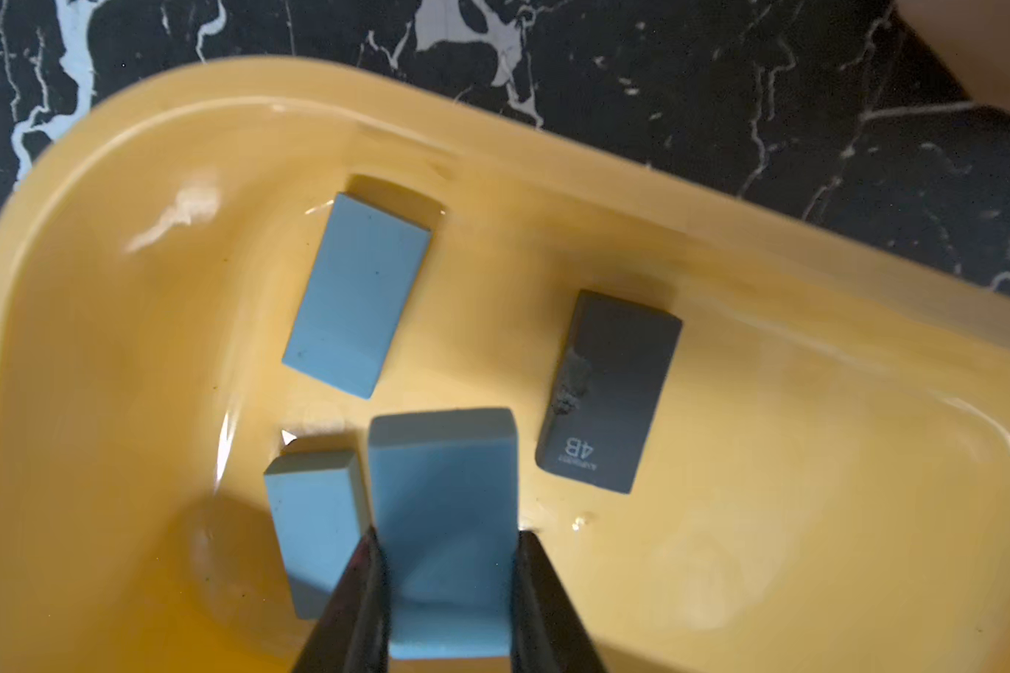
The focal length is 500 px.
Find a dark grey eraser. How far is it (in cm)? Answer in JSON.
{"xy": [624, 336], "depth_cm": 12.0}
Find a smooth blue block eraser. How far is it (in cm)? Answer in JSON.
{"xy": [373, 244], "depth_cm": 11.8}
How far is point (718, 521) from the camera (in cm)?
13.3
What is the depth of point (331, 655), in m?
0.063
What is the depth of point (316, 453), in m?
0.137
